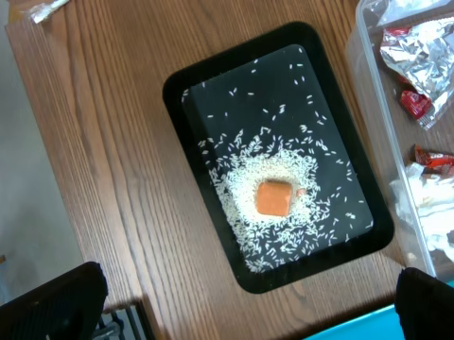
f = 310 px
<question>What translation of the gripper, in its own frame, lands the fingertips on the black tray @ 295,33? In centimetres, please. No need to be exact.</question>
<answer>5 centimetres to the right, 6 centimetres up, 33 centimetres forward.</answer>
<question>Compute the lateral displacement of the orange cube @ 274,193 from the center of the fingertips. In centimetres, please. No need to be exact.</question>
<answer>3 centimetres to the right.</answer>
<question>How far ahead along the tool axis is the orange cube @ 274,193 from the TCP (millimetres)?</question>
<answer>237 millimetres.</answer>
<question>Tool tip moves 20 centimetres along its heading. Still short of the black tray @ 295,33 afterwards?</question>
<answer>Yes.</answer>
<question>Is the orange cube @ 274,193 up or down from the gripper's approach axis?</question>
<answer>Down.</answer>
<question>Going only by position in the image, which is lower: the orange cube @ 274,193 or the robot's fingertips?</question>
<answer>The robot's fingertips.</answer>
